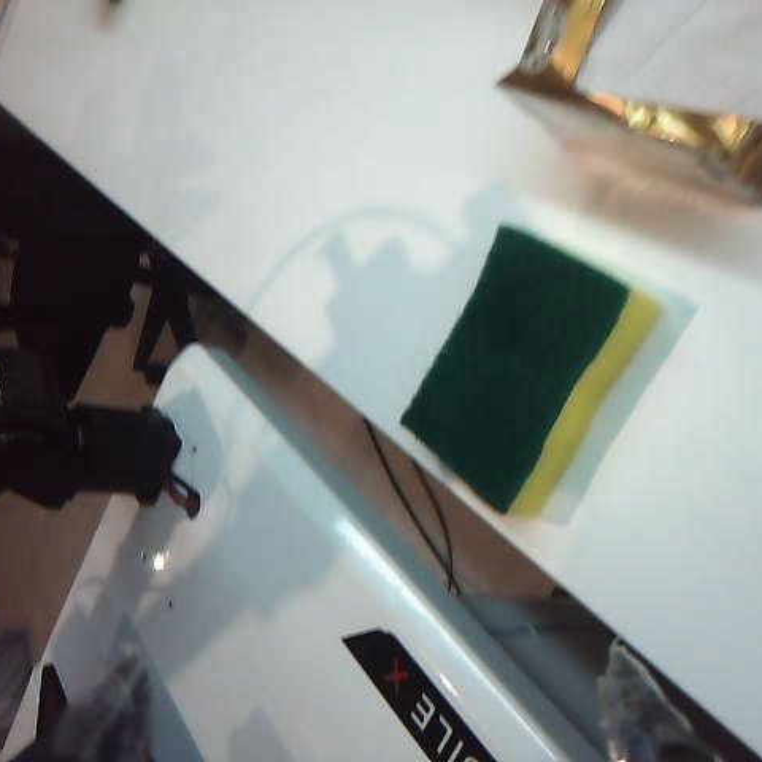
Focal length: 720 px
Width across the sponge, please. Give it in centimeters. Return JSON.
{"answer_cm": 7.1}
